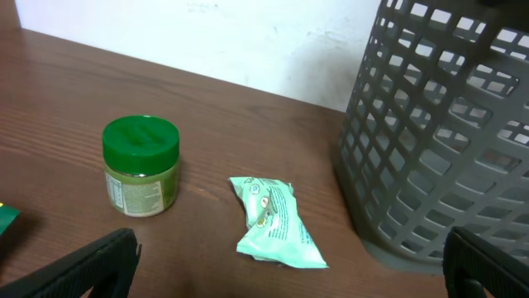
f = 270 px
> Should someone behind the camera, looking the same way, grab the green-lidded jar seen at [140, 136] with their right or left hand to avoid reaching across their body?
left
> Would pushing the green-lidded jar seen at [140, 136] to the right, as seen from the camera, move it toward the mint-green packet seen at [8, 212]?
no
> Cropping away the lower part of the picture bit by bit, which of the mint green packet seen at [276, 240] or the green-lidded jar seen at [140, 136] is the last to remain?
the green-lidded jar
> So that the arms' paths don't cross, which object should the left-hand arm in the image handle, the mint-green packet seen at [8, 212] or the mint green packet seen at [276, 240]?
the mint-green packet
